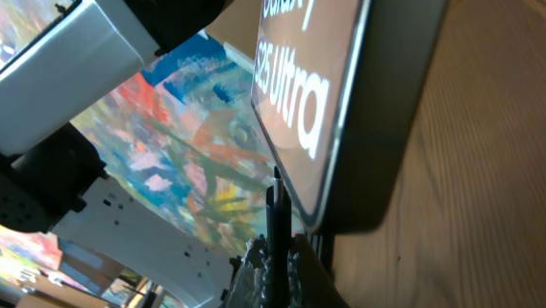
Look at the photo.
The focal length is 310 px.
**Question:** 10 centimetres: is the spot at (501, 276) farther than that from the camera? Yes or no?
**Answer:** yes

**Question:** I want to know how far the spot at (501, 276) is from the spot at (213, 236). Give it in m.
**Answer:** 1.422 metres

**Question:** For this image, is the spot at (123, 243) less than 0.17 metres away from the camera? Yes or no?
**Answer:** no

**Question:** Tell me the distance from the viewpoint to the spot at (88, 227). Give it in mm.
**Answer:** 307 millimetres

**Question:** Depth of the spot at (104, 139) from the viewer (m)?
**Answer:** 1.227 metres

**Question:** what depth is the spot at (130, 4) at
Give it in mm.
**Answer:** 190 millimetres

